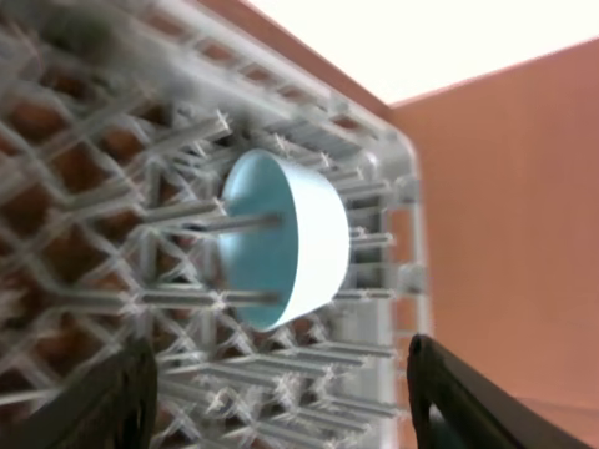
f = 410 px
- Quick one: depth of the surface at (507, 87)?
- About 21.2 inches from the camera.
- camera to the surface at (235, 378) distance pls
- Its depth is about 12.6 inches.
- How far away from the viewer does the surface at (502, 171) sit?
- It's about 20.7 inches away.
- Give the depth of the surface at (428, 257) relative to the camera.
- That's 22.6 inches.
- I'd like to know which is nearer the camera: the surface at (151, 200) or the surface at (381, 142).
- The surface at (151, 200) is nearer.
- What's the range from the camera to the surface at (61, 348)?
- Maybe 9.1 inches.
